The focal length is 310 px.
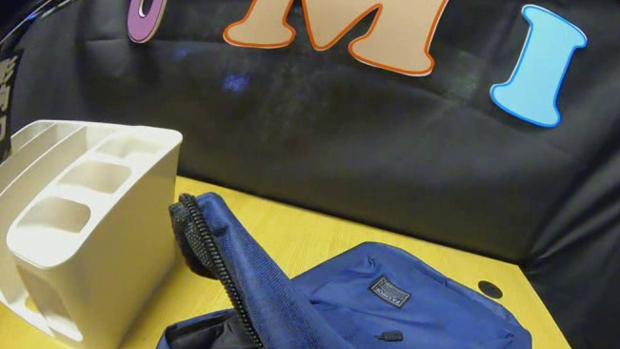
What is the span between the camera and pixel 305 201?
2.082 ft

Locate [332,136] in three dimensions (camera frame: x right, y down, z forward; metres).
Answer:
(0.040, -0.081, 0.576)

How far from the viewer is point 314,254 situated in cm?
50.2

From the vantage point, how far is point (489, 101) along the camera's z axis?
0.495m

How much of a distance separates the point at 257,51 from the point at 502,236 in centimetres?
68.2

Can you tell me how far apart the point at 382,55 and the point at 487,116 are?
9.19 inches

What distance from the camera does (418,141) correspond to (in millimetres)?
550

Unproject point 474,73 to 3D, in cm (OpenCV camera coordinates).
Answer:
(28.1, -22.8, 48.2)

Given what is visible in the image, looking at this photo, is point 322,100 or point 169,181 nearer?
point 169,181

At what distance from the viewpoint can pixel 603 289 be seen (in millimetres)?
508

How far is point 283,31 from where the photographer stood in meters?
0.503

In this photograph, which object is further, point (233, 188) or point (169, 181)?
point (233, 188)

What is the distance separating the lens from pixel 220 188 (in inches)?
25.75

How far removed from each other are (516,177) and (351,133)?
355 millimetres

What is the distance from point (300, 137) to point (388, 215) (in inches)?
10.02

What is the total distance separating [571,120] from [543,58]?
0.166 metres

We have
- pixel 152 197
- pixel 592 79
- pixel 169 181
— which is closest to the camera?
pixel 152 197

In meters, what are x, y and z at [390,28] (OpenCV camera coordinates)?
(0.117, -0.299, 0.473)

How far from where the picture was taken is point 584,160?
485mm

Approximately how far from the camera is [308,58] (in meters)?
0.523

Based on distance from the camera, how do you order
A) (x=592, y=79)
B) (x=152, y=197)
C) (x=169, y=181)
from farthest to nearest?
(x=592, y=79)
(x=169, y=181)
(x=152, y=197)

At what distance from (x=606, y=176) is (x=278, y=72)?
0.768 metres

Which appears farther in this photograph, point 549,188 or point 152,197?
point 549,188
